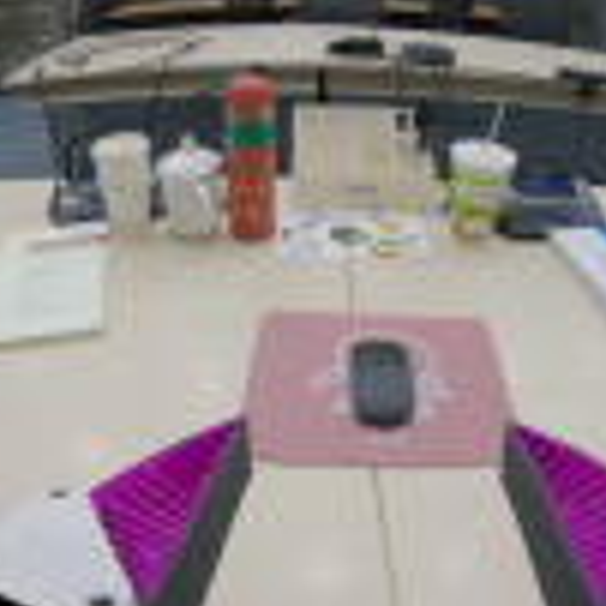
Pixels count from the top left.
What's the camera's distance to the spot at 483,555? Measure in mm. 361 mm.
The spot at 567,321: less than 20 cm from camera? No.
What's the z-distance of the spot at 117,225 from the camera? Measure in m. 0.714 m.
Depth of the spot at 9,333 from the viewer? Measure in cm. 54.9 cm.
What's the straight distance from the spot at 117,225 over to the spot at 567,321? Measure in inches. 24.2 in.
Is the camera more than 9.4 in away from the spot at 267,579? Yes.
